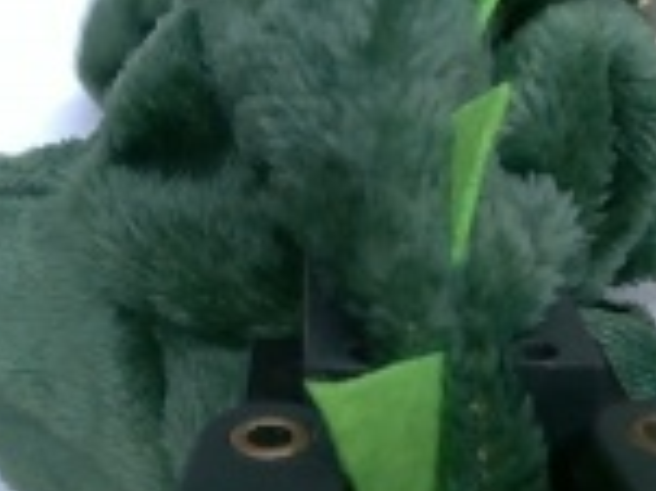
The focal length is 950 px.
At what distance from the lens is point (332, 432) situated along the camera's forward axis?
0.07 metres

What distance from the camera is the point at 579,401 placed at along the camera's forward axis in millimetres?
81

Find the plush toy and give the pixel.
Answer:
(349, 106)

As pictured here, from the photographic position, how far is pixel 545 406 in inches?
3.18

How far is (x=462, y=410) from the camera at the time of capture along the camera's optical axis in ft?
0.26

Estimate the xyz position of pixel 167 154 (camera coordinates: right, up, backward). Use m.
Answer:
(-0.020, 0.011, -0.115)

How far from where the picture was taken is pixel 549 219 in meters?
0.09

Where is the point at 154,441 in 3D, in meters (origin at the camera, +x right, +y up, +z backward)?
(-0.022, -0.024, -0.118)

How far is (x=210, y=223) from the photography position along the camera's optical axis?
104 millimetres

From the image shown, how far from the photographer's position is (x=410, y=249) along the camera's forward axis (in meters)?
0.08

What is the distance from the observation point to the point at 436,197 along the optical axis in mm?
84
